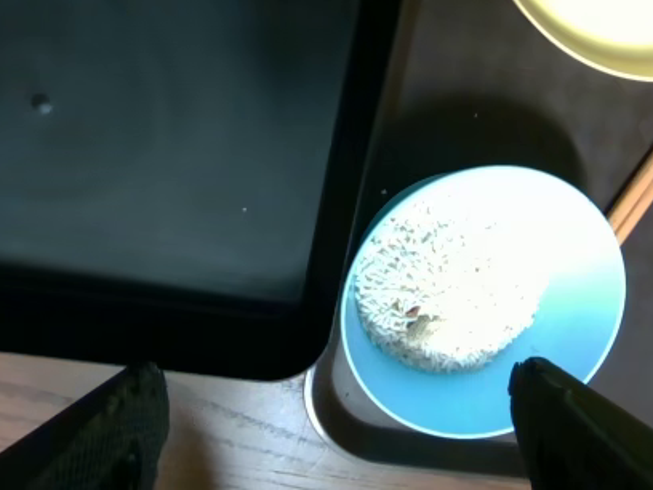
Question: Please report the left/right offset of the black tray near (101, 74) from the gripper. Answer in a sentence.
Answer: My estimate is 3.9 inches left.

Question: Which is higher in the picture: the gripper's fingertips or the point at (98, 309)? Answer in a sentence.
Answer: The point at (98, 309) is higher in the picture.

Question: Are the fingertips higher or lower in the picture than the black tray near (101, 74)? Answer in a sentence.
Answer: In the picture, the fingertips appear lower than the black tray near (101, 74).

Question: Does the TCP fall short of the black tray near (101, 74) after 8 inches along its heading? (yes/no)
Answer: no

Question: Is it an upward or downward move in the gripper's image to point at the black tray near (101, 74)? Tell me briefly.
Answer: Up from the camera's view.

